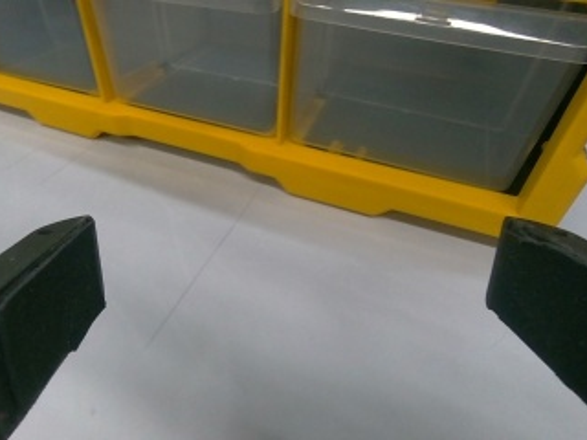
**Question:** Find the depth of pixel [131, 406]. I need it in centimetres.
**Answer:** 13 centimetres

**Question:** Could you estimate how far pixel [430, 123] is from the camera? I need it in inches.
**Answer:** 7 inches

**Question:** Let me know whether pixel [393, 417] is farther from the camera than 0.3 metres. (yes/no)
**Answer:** no

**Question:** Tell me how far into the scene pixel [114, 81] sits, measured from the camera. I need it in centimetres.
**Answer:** 24 centimetres

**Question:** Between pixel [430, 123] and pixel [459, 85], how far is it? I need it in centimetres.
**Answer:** 2 centimetres

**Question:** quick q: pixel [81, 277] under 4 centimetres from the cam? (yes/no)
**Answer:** no

